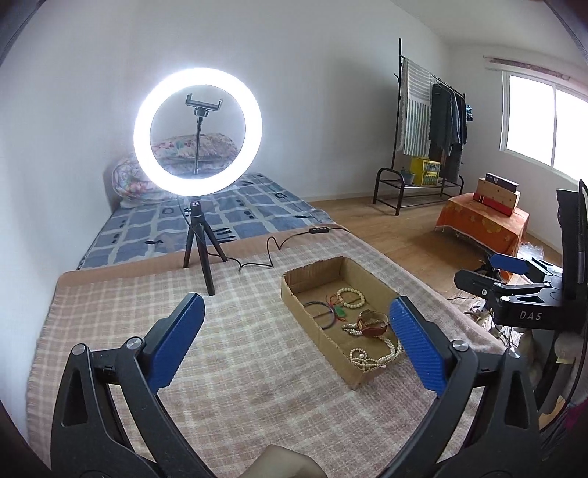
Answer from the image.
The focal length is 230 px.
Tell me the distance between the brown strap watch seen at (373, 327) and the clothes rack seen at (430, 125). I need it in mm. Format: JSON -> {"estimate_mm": 2322}
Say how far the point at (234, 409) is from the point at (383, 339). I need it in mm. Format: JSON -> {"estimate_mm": 277}
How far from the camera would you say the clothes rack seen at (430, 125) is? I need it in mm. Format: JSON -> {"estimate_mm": 1841}
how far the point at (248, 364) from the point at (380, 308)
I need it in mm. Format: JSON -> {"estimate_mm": 281}
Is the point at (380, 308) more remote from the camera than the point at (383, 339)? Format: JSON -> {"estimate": true}
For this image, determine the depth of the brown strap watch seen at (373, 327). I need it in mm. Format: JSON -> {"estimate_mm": 356}
